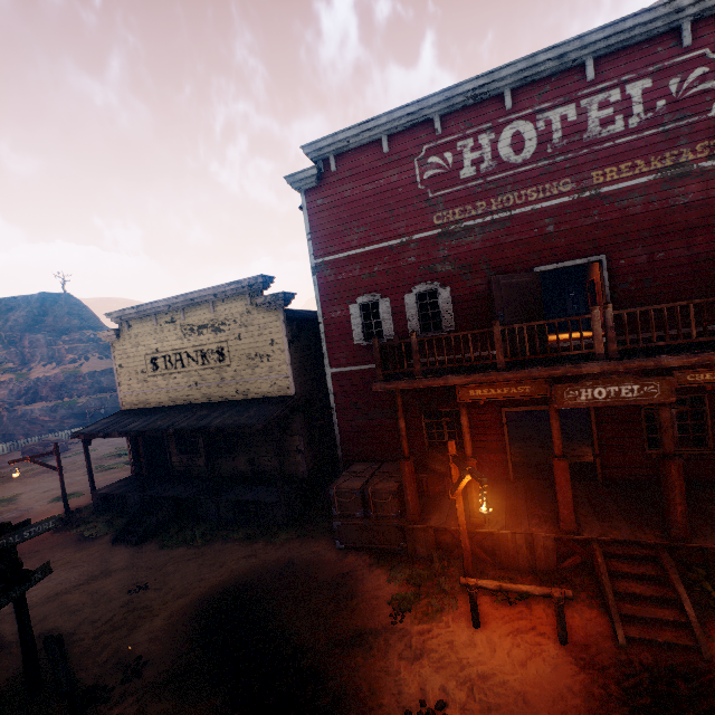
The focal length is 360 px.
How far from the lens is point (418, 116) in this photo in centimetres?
1100

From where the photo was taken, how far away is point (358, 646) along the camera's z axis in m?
7.04

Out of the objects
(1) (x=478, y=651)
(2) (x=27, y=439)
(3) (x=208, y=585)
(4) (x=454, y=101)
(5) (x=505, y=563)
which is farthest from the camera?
(2) (x=27, y=439)

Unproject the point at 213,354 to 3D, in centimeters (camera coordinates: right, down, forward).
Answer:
(-605, -12, 1505)

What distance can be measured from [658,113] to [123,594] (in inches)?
742

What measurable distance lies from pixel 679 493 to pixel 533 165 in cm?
883

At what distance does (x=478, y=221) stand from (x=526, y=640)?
33.6 ft

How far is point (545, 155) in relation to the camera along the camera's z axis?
1000 cm

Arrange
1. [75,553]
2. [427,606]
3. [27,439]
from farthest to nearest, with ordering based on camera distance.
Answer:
[27,439]
[75,553]
[427,606]

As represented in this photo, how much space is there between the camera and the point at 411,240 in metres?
11.6

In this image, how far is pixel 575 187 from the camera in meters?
9.80

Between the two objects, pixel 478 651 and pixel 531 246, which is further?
pixel 531 246

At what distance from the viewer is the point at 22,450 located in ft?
95.9

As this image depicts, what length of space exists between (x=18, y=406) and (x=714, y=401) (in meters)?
56.4

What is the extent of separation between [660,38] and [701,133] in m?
2.59

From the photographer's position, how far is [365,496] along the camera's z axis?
33.4 feet

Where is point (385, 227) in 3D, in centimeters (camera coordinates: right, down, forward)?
(95, -433, 1191)

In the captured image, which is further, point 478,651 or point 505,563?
point 505,563

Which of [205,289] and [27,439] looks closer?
[205,289]

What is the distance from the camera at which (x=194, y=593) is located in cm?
935

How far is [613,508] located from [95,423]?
1953 centimetres

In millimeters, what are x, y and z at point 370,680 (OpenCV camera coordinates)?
(226, 5683, 6281)

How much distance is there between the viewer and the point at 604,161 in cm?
951
